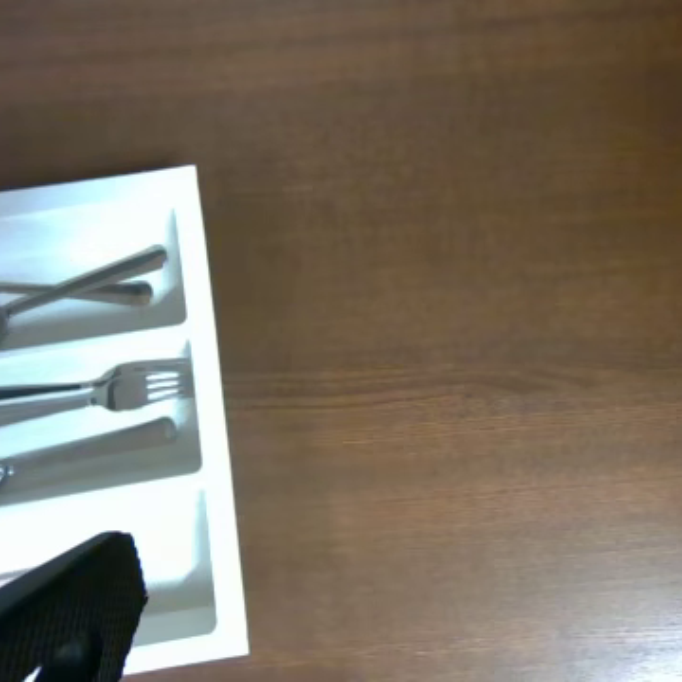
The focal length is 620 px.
> how far is the fork at (x=133, y=389) off the gripper centerline, left or right?
Should be 22.0 cm left.
> Camera-to-fork at (x=133, y=389) range?
About 45.2 cm.
